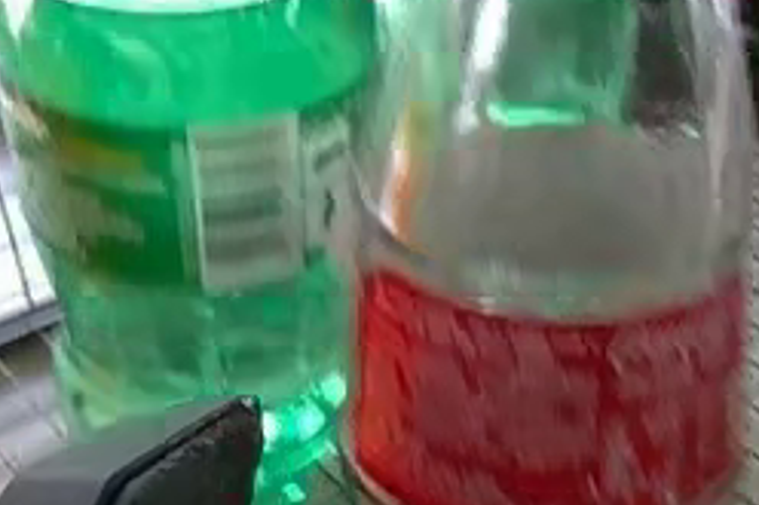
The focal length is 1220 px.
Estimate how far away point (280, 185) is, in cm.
19.0
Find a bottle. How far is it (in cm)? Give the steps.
Position in the image: (500, 500)
Opposite edges: (359, 227), (744, 239)
Span in pixels = √((744 − 359)² + (239 − 227)²) = 385 px
Real span ≈ 4.5 cm
Distance = focal length × real span / span in pixels = 1220 × 4.5 / 385 = 14.3 cm
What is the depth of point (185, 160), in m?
0.182
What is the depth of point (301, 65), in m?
0.184
